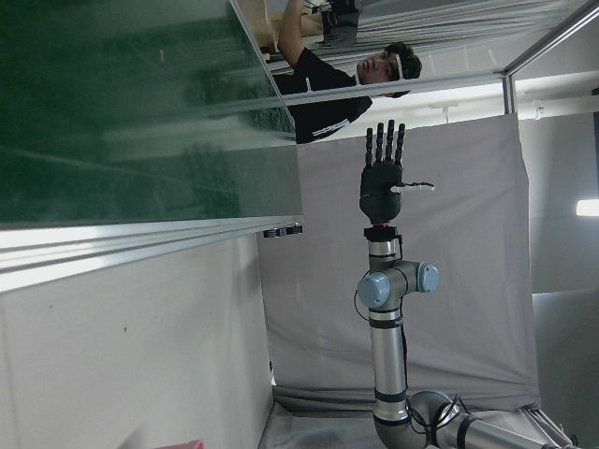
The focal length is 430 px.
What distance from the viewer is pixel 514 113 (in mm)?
1491

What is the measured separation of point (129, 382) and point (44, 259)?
505 mm

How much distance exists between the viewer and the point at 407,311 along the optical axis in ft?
4.970

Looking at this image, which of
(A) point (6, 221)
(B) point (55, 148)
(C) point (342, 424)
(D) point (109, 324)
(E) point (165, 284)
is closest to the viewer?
(A) point (6, 221)

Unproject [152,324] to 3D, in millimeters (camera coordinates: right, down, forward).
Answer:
(-230, 154, 666)

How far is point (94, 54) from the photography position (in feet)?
0.604

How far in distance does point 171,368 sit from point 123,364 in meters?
0.164

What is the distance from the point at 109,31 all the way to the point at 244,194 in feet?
0.967

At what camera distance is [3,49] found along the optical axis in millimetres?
131

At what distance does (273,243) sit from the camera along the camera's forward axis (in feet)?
5.122

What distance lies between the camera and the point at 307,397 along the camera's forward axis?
1555 millimetres

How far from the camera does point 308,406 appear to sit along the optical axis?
59.95 inches

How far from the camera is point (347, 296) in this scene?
1.543 m

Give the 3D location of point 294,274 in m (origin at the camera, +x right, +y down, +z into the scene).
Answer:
(-0.024, 0.180, 1.557)

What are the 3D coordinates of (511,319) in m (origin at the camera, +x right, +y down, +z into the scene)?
(0.726, 0.327, 1.487)

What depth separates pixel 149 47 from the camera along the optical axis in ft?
0.808

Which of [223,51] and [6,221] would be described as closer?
[6,221]

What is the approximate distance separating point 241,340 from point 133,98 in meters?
1.057

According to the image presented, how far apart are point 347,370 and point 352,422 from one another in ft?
0.561

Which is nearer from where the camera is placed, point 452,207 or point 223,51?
point 223,51

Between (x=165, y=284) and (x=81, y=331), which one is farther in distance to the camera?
(x=165, y=284)

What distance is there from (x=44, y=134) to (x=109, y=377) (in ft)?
1.546

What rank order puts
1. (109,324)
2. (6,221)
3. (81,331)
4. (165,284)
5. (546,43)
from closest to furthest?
1. (6,221)
2. (81,331)
3. (109,324)
4. (165,284)
5. (546,43)
